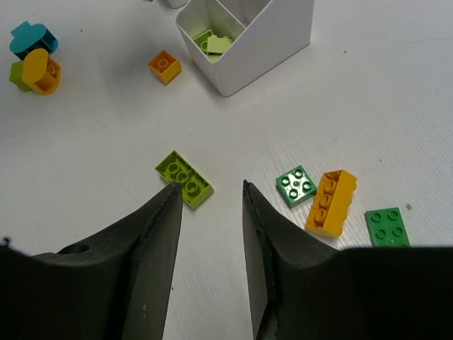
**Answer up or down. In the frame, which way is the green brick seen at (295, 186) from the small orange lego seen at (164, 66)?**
Down.

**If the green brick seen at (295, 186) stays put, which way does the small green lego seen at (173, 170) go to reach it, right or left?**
Right.

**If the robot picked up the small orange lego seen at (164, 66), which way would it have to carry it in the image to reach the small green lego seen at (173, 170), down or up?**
Down.

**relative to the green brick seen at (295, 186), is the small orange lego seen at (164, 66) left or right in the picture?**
Left.

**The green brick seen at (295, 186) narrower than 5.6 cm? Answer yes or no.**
Yes.

